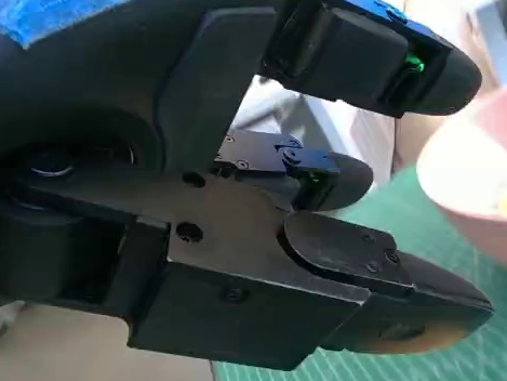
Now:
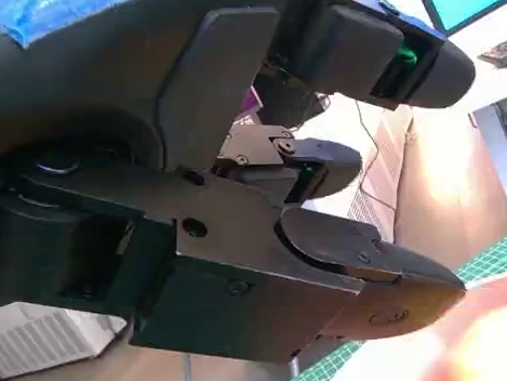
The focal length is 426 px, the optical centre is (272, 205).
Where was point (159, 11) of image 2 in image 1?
on the gripper
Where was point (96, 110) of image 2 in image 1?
on the gripper
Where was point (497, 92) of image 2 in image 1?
out of view
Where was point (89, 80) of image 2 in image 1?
on the gripper
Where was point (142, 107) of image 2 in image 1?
on the gripper
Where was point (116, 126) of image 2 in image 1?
on the gripper
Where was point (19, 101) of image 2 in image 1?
on the gripper
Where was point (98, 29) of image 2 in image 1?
on the gripper
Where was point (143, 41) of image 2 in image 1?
on the gripper
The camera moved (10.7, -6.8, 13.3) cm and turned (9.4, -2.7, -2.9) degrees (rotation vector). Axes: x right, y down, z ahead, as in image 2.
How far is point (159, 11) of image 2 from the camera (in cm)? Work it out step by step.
In image 1: it moves with the camera, so can't triangulate
Depth by eye ~ 5.6 cm
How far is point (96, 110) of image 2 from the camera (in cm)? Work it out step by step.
In image 1: it moves with the camera, so can't triangulate
Depth by eye ~ 5.9 cm
